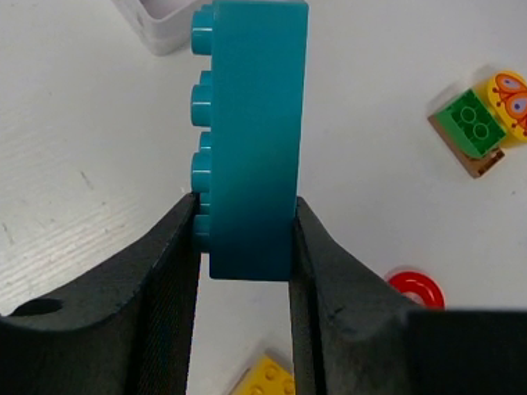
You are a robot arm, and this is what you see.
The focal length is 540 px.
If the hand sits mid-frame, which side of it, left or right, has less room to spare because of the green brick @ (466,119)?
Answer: right
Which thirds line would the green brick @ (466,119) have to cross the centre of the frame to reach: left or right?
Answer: left
